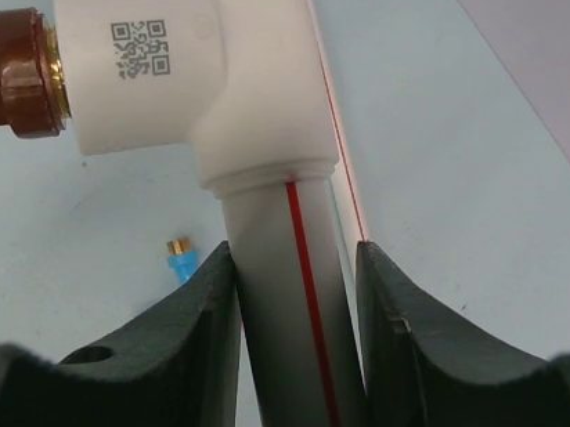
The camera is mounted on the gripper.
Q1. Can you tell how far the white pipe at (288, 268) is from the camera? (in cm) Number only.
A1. 12.8

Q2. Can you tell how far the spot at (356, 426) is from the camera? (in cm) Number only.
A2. 12.7

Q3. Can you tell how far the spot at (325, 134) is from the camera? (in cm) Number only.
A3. 13.4

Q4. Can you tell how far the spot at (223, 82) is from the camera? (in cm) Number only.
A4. 12.4

